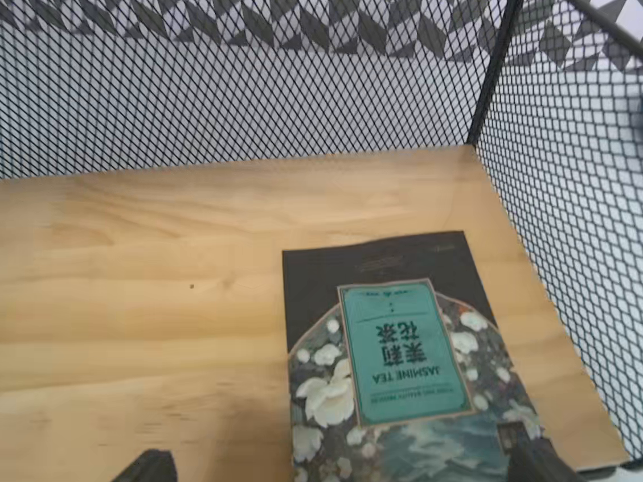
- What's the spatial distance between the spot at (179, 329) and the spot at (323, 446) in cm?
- 6.8 cm.
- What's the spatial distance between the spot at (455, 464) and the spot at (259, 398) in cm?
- 6.6 cm.
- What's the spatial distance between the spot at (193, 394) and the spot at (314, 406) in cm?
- 4.3 cm.
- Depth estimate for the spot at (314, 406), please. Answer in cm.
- 13.1 cm.
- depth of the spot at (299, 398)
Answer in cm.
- 13.3 cm.
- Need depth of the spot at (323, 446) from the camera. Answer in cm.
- 12.3 cm.
